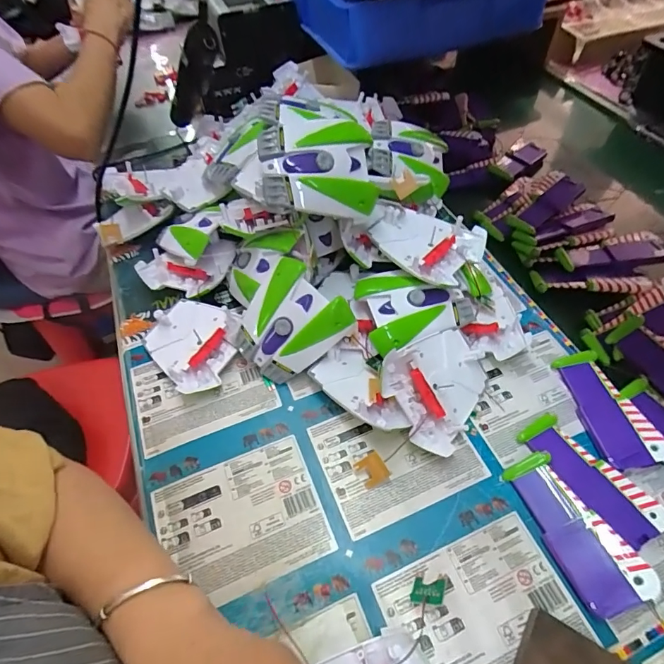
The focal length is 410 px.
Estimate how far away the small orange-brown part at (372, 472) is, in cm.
36.4
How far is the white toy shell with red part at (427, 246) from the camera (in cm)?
44.2
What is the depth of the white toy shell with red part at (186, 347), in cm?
44.1
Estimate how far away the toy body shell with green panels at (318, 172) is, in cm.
39.7
